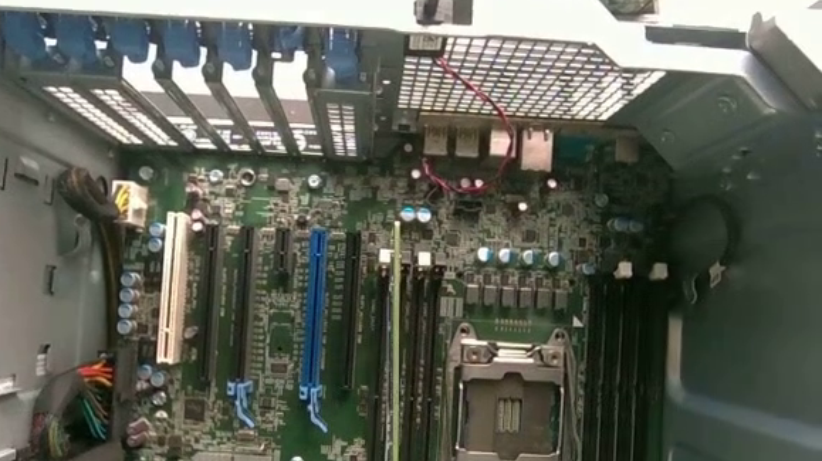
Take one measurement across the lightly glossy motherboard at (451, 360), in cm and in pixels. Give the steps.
Real size ≈ 30.7 cm
Edge pixels: (139, 368), (661, 355)
Size in the image = √((661 - 139)² + (368 - 355)²) = 522 px
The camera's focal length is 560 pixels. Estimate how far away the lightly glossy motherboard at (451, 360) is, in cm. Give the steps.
Distance from the camera = focal length × real size / size in the image = 560 × 30.7 / 522 = 32.9 cm
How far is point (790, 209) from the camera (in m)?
0.24
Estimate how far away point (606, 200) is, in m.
0.33
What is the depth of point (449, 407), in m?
0.33
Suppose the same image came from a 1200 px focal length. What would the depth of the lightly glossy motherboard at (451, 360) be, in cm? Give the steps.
Distance from the camera = focal length × real size / size in the image = 1200 × 30.7 / 522 = 70.6 cm
